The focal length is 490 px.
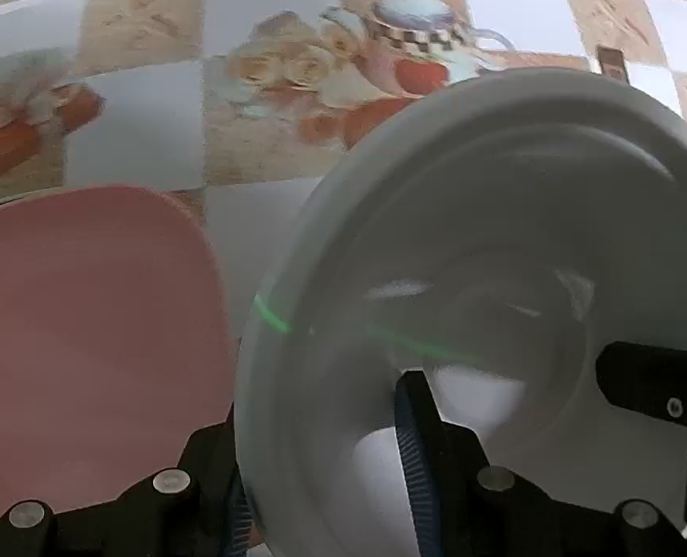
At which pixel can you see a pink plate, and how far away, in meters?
(72, 343), 0.160 meters

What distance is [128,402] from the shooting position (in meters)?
0.163

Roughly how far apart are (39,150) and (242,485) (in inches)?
6.81

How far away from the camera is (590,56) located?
20.7cm

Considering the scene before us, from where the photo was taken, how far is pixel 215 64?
0.189 metres

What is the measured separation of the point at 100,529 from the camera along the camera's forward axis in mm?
67

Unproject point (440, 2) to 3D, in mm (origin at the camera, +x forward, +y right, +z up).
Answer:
(201, 46, 129)

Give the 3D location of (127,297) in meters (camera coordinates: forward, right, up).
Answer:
(0.160, -0.075, -0.007)

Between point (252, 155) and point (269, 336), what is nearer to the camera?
point (269, 336)

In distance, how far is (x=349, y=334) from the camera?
116mm

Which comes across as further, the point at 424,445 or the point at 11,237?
the point at 11,237

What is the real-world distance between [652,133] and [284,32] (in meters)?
0.158

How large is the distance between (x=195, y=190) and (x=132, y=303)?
0.052 metres

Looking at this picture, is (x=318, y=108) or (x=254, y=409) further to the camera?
(x=318, y=108)

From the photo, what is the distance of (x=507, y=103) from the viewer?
0.084 m

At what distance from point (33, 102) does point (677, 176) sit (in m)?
0.242

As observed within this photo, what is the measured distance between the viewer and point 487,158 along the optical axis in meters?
0.104

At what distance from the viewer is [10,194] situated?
174mm
